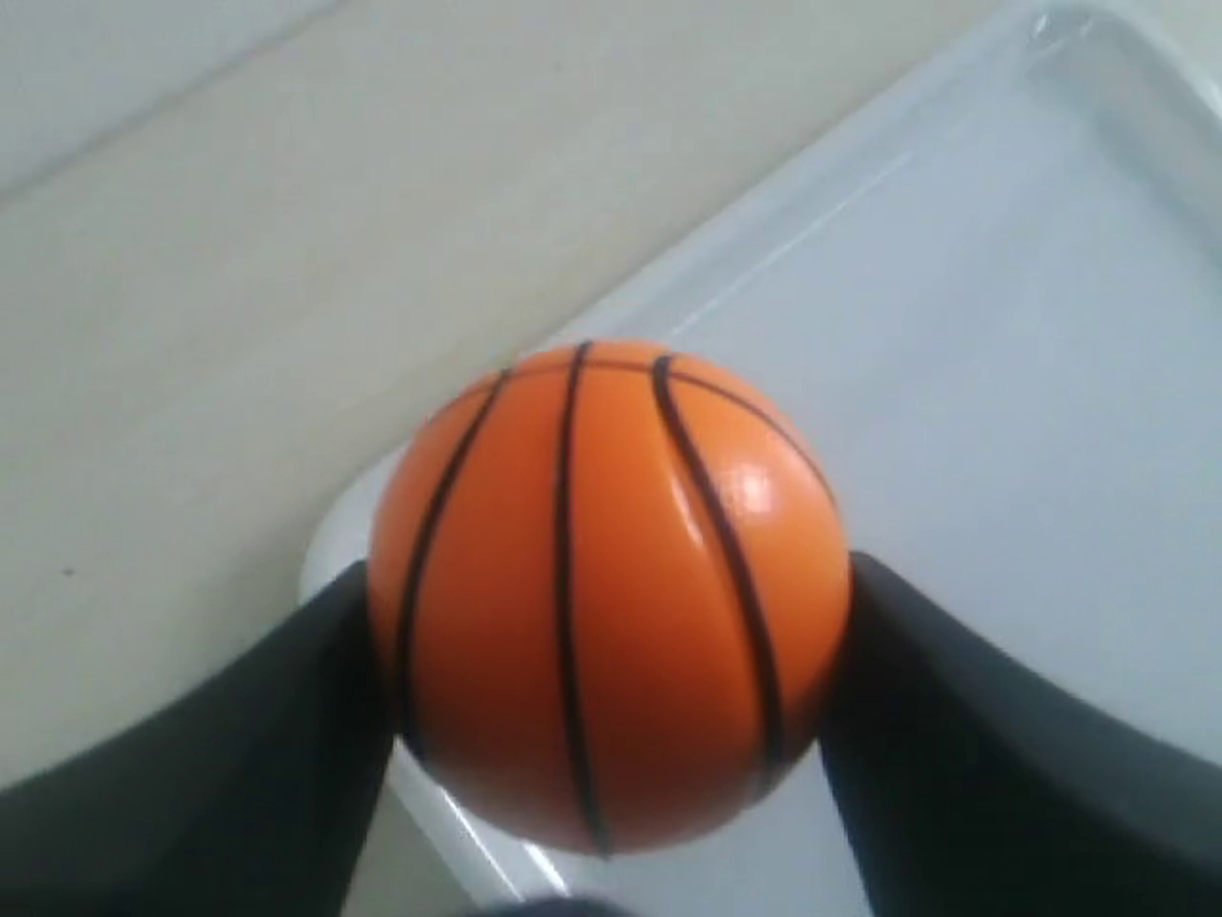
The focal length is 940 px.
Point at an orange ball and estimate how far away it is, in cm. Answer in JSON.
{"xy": [608, 558], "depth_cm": 9.4}
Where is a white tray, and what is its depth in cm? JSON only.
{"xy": [974, 287], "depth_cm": 24.5}
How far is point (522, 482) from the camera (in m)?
0.098
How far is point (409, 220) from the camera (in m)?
0.232
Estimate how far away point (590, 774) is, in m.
0.097
